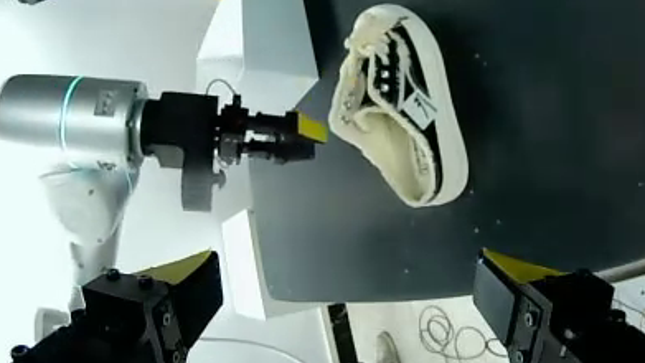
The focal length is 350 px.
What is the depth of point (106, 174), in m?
0.33
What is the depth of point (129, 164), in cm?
29.5
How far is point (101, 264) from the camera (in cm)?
36.4
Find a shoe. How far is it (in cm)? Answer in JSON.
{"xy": [403, 116], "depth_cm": 33.6}
